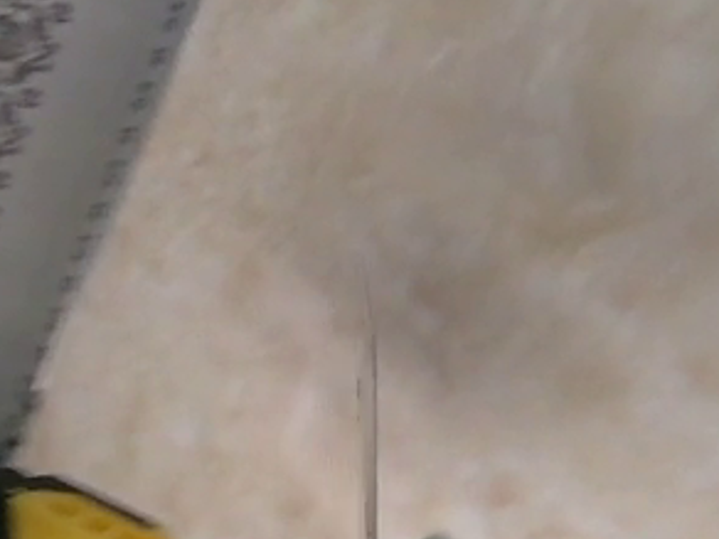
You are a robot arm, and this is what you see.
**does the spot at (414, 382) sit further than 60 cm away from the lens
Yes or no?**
no

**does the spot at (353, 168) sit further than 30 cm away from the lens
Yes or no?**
yes

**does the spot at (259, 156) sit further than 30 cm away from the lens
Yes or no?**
yes

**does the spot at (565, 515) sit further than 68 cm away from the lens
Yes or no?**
no

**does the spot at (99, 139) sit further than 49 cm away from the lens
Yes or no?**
yes

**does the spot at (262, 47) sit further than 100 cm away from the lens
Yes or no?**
no

